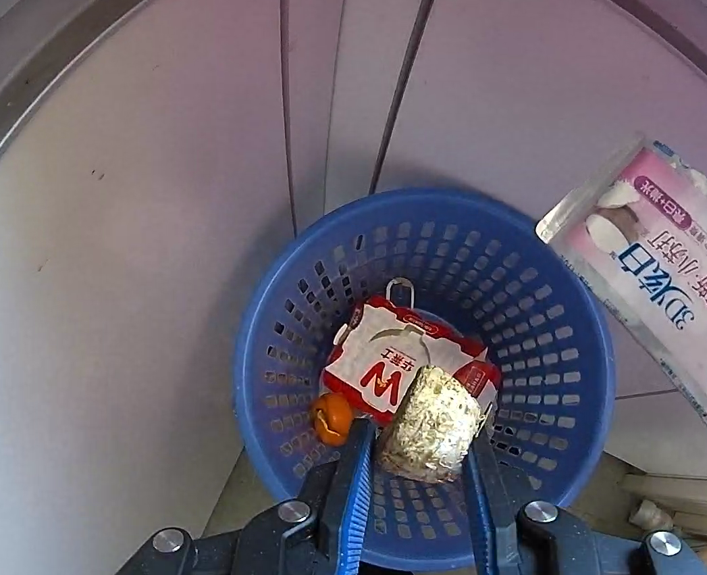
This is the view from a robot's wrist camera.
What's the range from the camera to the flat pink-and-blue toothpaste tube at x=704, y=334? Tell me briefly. Roughly 9 centimetres from the viewpoint.
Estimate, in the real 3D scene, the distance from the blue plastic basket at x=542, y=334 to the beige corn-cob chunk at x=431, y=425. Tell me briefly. Straight line: 26 centimetres.
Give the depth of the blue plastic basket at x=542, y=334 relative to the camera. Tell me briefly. About 32 centimetres.
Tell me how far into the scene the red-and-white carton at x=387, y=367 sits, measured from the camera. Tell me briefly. The depth is 38 centimetres.
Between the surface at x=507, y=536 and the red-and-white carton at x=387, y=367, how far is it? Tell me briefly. That's roughly 32 centimetres.
